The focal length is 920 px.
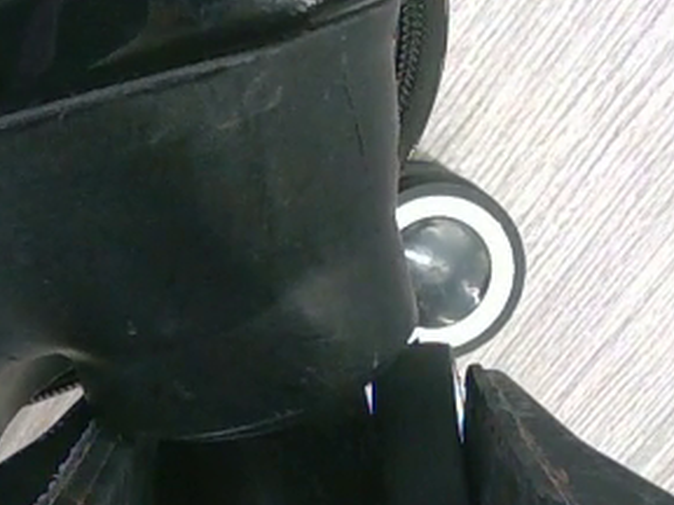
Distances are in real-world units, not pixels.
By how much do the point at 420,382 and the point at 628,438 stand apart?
8.82 inches

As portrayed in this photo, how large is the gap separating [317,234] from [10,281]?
3.8cm

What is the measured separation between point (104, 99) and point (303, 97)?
0.86 inches

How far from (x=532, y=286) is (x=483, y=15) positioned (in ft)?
0.305

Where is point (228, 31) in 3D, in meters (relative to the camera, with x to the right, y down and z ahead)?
(-0.011, -0.023, 0.097)

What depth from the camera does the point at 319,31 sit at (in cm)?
9.9

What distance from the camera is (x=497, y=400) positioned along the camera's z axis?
0.122 m

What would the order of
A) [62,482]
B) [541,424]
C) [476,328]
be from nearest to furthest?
[62,482], [541,424], [476,328]

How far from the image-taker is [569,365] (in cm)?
32.6

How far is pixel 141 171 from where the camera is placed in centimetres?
10.5

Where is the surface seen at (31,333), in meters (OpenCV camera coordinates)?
(-0.039, 0.010, 0.117)

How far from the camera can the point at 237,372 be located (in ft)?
0.390

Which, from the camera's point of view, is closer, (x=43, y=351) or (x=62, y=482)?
(x=62, y=482)

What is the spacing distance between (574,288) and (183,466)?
0.215 meters

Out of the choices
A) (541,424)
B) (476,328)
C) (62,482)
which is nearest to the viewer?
(62,482)

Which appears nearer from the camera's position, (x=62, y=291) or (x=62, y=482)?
(x=62, y=482)

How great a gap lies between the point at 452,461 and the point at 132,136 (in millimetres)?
65

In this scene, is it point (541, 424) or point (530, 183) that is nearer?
point (541, 424)

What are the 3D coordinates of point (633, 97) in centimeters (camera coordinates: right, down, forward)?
(9.7, -5.1, 30.2)

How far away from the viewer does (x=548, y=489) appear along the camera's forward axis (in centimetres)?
9.1

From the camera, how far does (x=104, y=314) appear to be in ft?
0.377

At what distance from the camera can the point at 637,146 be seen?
0.307 m

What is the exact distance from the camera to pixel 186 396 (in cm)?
12.0
